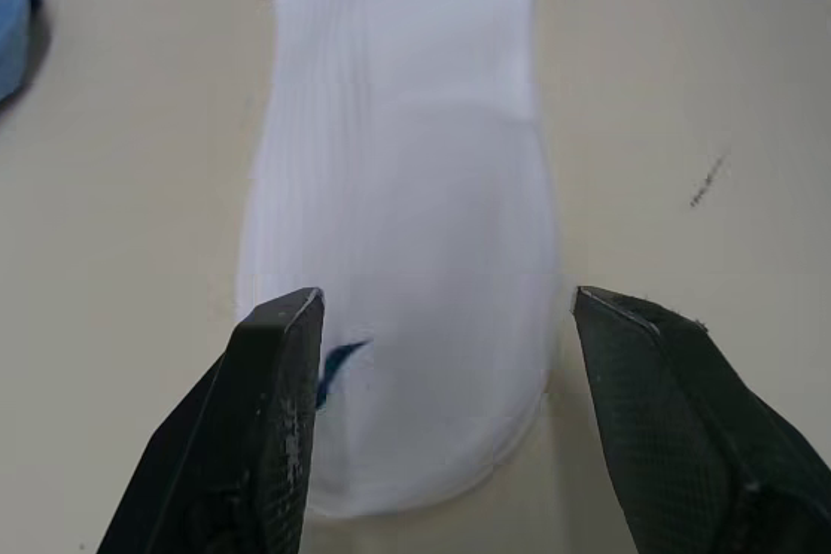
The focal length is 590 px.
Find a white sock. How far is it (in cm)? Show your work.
Location: (399, 198)
Edges: (249, 204), (551, 204)
Size in pixels = 551 - 249 = 302 px
Real size ≈ 8.3 cm
Depth = focal length · real size / size in pixels = 590 · 8.3 / 302 = 16.2 cm
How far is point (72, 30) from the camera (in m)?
0.22
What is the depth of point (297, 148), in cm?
17.3
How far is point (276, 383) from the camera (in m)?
0.07
